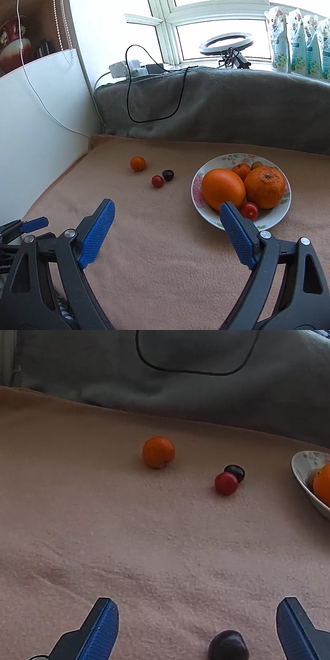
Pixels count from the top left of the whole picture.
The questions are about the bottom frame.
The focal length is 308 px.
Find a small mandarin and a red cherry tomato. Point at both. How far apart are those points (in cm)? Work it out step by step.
Small mandarin: pixel (158, 450), depth ≈ 32.8 cm
Red cherry tomato: pixel (226, 483), depth ≈ 32.6 cm
Difference across the image ≈ 8.3 cm
Depth difference = 32.8 − 32.6 = 0.2 cm
Straight-line distance = √(difference across the image² + depth difference²) = √(8.3² + 0.2²) = 8.3 cm
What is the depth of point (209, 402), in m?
0.405
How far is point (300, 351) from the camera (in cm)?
36.9
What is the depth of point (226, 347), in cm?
36.8
